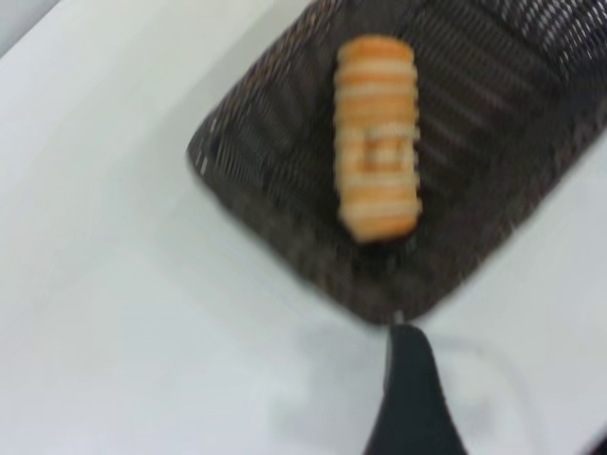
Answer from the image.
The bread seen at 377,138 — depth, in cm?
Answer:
40.6 cm.
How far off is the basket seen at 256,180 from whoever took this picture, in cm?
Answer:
I'd estimate 44.9 cm.
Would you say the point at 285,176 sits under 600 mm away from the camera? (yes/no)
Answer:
Yes.
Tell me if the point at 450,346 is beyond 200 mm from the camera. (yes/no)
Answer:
Yes.
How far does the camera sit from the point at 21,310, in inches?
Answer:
That's 18.6 in.
